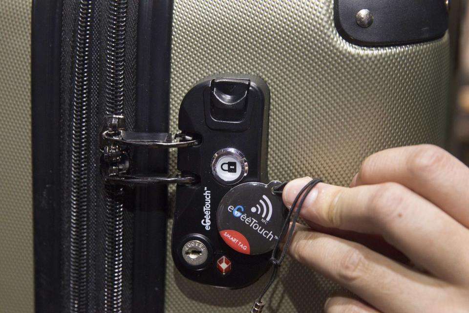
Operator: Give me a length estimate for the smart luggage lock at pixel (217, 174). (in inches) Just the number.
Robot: 3.3
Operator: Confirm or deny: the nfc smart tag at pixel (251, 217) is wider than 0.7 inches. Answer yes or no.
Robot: Yes.
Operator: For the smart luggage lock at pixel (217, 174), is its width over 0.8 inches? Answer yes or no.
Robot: Yes.
